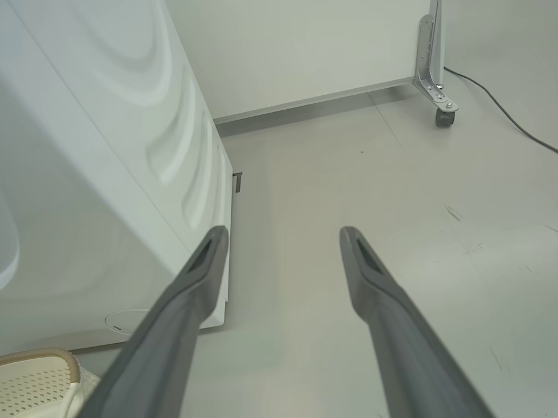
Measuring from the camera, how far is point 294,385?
1.284ft

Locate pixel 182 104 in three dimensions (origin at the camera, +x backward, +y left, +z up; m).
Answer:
(-0.457, 0.155, 0.169)

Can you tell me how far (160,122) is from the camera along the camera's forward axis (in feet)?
1.191

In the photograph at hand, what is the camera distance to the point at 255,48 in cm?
68.8

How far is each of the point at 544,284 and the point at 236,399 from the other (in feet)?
1.570

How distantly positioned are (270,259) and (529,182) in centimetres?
52.2

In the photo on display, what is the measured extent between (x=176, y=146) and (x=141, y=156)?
10.7 centimetres

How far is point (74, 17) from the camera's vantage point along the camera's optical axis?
23.2cm

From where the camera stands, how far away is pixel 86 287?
323mm

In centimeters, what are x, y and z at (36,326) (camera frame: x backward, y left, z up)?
(-38.0, 33.9, -16.5)

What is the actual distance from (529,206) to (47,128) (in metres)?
0.696

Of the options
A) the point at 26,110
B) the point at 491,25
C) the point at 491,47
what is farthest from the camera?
the point at 491,25

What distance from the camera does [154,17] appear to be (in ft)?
1.334

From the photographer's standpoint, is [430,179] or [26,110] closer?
[26,110]

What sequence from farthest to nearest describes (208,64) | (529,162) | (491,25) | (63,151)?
1. (491,25)
2. (208,64)
3. (529,162)
4. (63,151)

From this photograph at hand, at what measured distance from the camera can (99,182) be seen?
23.0 centimetres

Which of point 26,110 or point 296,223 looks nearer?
point 26,110

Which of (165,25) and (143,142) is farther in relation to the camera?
(165,25)

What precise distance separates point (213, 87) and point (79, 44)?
550mm

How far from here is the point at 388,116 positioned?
2.598 ft

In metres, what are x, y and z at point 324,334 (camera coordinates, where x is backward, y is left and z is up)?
(-0.432, -0.068, -0.190)

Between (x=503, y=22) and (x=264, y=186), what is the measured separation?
1.178 meters

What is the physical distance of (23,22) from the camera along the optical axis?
178 millimetres
